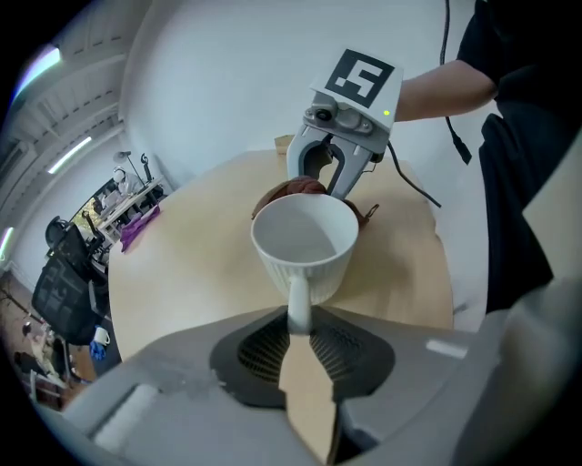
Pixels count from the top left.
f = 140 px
the surface at (234,250) vs the surface at (408,288) closest: the surface at (408,288)
range the surface at (204,303) to the surface at (324,221): 7.7 inches
camera depth of the surface at (376,187): 13.1 inches
distance camera to the surface at (193,182): 19.8 inches
the surface at (204,303) depth value: 6.3 inches
